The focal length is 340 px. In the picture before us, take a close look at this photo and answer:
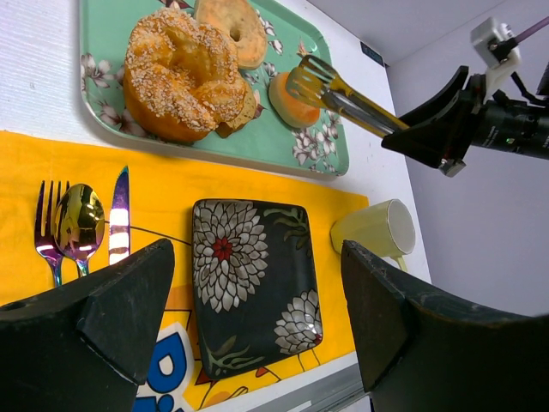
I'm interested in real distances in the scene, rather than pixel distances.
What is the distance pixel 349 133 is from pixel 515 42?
35.1 centimetres

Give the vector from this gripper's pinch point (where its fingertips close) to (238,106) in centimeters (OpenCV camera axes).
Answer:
(-2.5, -12.2, 19.7)

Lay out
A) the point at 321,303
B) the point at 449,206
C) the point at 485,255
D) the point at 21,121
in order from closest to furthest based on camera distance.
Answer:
the point at 21,121, the point at 321,303, the point at 485,255, the point at 449,206

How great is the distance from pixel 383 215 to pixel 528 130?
0.192m

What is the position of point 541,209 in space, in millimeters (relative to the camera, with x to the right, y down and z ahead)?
(561, -1, 682)

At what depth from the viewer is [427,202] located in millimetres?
850

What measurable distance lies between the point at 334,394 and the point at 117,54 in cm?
52.4

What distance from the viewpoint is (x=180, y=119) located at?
321mm

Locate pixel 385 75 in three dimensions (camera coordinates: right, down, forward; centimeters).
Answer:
(31.0, -35.4, 88.3)

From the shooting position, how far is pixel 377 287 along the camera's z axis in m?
0.101

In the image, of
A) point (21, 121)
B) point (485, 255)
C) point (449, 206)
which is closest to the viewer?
point (21, 121)

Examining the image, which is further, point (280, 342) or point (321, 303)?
point (321, 303)

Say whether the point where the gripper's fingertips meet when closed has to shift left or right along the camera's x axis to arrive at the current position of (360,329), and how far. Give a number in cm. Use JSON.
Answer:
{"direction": "right", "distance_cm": 3.8}

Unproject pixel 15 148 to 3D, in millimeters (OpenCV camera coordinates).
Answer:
(-215, -51, 282)

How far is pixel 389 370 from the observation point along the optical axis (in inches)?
3.55

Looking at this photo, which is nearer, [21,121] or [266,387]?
[21,121]

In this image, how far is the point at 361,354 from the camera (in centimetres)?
11.7

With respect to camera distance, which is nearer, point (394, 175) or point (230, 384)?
point (230, 384)

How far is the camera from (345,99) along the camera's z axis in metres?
0.420

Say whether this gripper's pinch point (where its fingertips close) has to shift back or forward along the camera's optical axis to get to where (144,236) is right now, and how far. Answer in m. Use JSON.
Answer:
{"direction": "forward", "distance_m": 0.192}

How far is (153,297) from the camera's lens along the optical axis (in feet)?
0.400

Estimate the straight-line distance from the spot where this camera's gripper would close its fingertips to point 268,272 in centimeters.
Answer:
29.2

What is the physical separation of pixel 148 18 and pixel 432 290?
1.090 ft

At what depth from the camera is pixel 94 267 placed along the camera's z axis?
306mm

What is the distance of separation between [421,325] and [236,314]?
338 millimetres

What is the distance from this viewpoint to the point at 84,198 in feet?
0.934

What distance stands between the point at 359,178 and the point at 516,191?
357 millimetres
